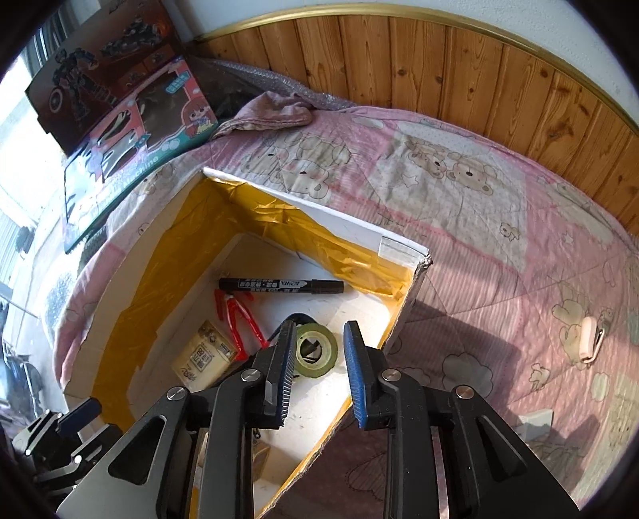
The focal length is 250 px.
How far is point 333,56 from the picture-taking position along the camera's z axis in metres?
0.344

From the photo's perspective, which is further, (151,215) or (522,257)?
(151,215)

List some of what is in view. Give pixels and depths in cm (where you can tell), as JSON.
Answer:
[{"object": "white clip", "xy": [588, 339]}, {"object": "black marker", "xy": [281, 284], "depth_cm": 25.4}, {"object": "green tape roll", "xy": [316, 351], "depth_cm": 21.3}, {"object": "pink quilt", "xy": [459, 208], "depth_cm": 29.0}]

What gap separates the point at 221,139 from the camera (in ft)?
1.336

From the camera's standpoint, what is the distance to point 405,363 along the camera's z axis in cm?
21.9

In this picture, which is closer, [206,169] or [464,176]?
[206,169]

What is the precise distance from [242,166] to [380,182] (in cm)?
24.0

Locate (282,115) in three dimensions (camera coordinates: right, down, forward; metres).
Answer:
(-0.063, -0.282, 0.401)

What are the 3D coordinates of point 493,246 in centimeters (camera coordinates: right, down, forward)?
(22.8, -2.3, 25.6)

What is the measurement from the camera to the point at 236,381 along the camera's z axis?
0.074 meters

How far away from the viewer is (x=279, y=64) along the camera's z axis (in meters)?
0.404

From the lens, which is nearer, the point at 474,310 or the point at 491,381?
the point at 491,381

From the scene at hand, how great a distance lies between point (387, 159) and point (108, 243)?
1.632 ft

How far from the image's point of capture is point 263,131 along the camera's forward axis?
42.8 cm

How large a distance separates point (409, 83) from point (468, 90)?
0.107 meters

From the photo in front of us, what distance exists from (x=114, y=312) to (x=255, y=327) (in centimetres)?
15.7

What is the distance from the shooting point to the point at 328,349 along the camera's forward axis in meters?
0.209

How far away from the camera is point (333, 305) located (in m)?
0.259
